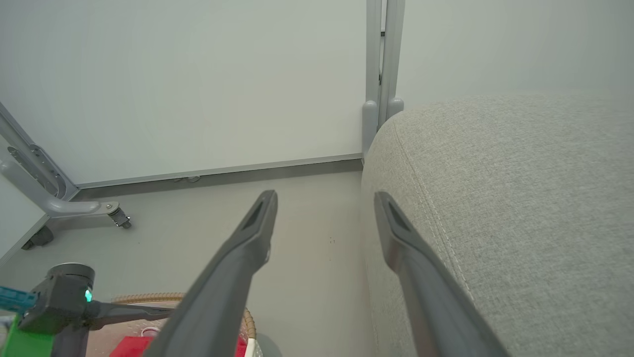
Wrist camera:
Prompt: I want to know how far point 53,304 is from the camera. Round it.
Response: 0.21 m

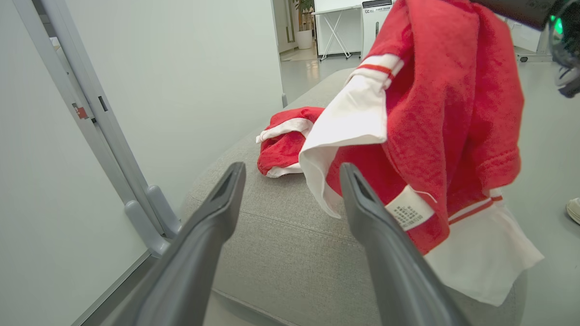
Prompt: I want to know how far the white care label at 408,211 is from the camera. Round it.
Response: 0.15 m

